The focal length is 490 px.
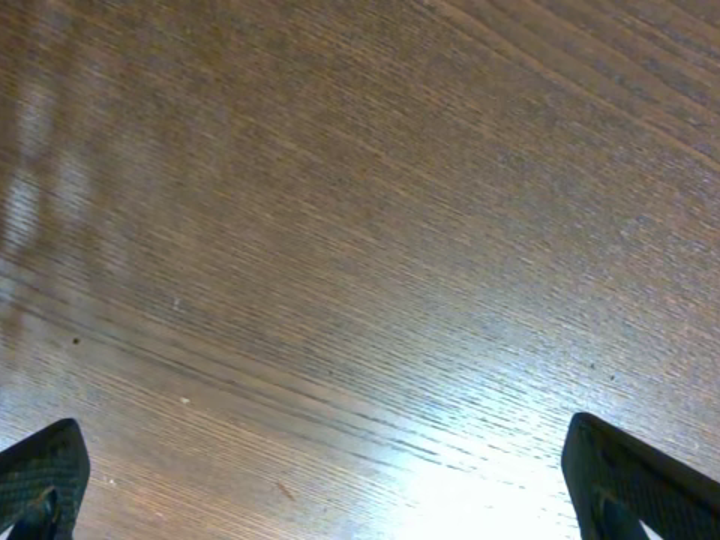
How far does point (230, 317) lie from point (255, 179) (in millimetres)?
58

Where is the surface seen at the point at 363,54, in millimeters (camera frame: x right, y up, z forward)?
(1, 72, 164)

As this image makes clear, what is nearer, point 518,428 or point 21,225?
point 21,225

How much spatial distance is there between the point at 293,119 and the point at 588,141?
0.340 ft

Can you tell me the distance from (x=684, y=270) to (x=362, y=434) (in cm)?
14.4

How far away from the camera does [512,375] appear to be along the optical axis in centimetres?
20.6

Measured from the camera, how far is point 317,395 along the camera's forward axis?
0.686ft

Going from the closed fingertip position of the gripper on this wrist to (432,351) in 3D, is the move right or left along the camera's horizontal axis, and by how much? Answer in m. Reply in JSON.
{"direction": "right", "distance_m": 0.037}

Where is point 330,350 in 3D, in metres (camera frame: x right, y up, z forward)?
(-0.012, -0.033, 0.202)

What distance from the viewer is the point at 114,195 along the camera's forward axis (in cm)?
17.9

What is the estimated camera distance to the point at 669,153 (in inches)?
6.94

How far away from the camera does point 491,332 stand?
0.199m

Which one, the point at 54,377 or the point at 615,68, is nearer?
the point at 615,68

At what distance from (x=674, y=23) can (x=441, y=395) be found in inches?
6.13

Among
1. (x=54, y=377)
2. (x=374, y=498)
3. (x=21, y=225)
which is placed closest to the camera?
(x=21, y=225)

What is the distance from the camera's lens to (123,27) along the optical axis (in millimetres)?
160

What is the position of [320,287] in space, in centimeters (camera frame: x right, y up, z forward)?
(-1.6, -0.7, 19.2)

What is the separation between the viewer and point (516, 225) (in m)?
0.184

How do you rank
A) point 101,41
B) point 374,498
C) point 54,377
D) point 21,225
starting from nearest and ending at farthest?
point 101,41 < point 21,225 < point 54,377 < point 374,498

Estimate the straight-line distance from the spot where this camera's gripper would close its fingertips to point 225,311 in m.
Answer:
0.113

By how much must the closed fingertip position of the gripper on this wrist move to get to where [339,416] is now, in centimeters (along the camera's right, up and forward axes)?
(-0.2, -3.0, 11.8)

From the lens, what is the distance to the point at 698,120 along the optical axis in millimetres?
173

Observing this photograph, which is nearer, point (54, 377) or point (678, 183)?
point (678, 183)

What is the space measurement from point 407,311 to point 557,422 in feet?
0.276

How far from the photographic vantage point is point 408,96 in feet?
0.554

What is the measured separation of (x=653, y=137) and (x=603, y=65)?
0.102ft

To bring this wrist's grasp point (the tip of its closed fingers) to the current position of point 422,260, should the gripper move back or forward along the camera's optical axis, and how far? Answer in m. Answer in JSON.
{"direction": "forward", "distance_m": 0.094}
